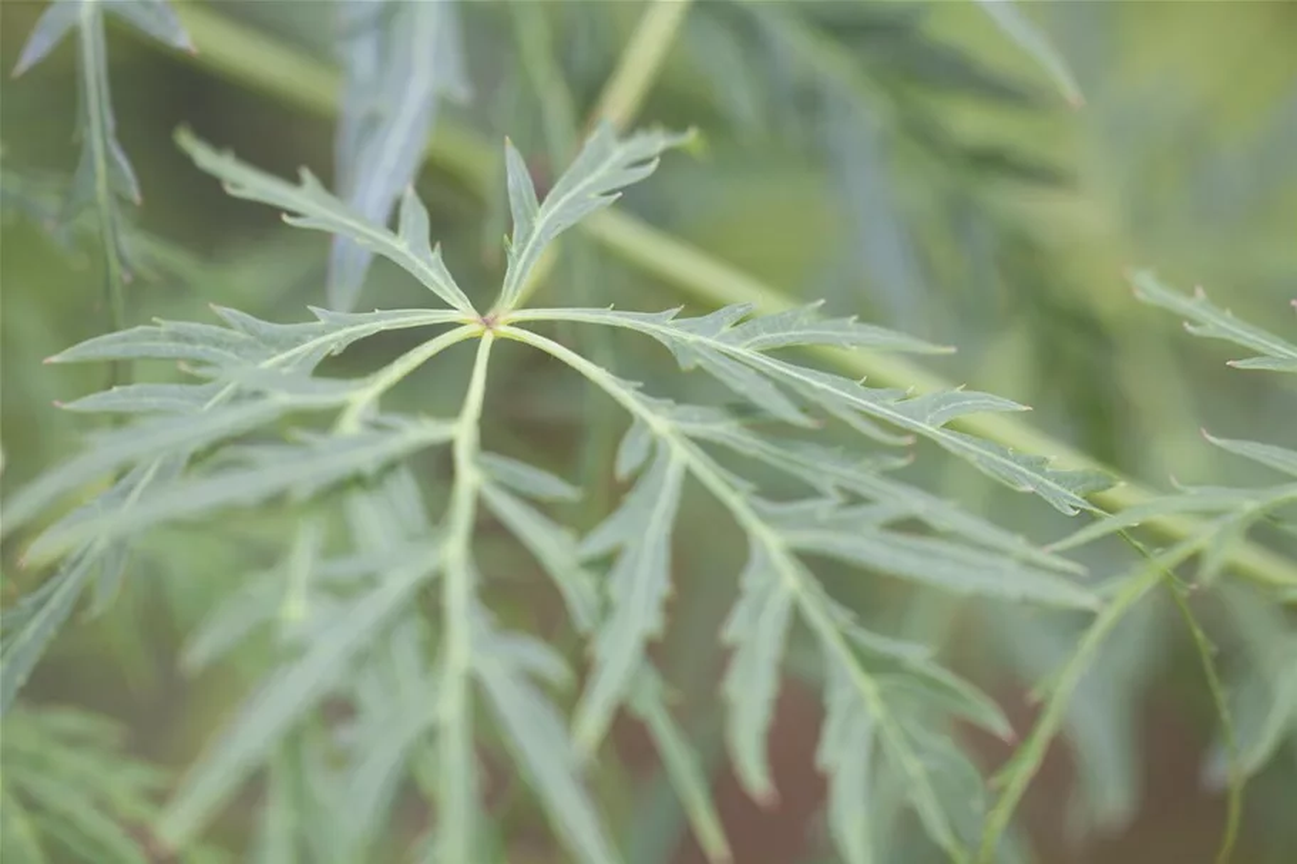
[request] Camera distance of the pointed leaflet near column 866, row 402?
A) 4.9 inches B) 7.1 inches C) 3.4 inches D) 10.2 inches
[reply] D
